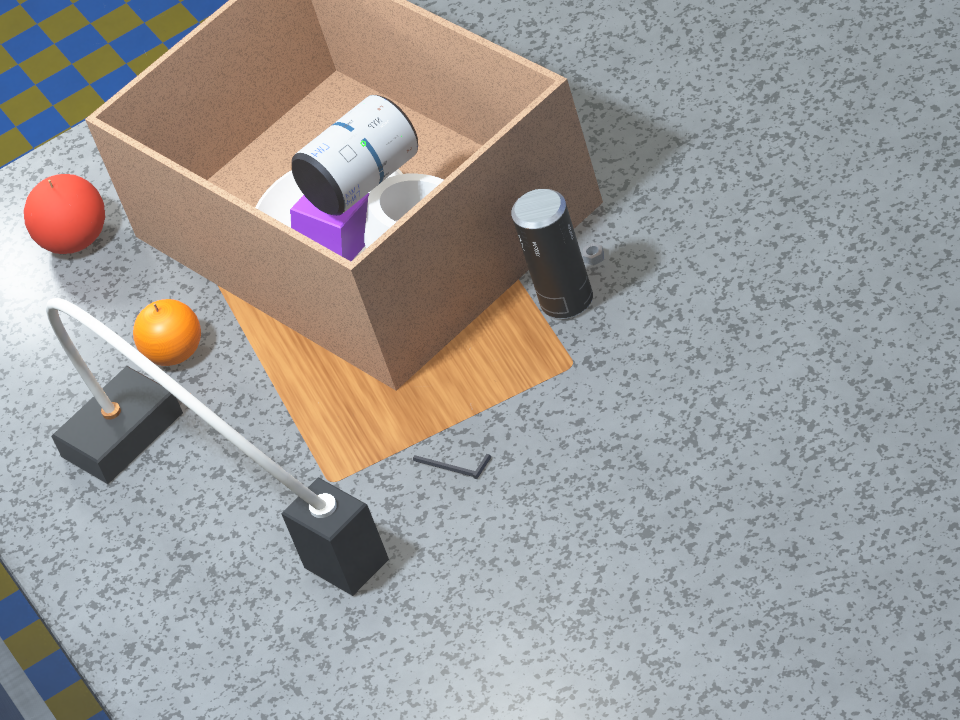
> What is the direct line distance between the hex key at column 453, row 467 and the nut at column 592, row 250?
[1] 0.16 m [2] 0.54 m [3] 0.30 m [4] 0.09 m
3
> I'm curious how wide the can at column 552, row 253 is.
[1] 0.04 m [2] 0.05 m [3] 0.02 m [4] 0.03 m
2
